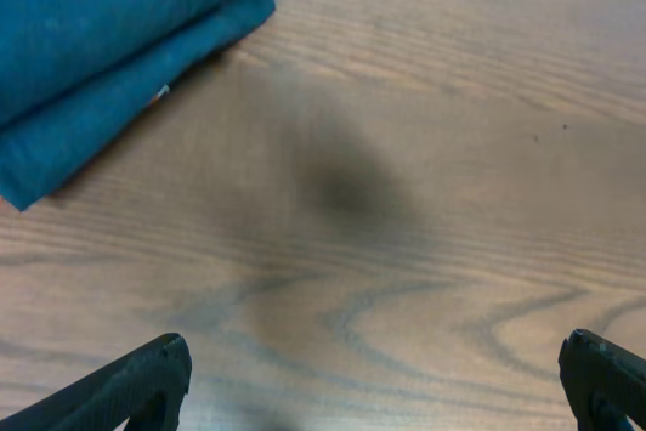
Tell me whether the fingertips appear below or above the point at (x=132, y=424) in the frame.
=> above
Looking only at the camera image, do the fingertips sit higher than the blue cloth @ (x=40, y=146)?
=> no
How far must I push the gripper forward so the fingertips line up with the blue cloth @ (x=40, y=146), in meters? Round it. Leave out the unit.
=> 0.15
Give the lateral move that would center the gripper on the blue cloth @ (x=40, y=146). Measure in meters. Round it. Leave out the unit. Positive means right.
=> -0.20
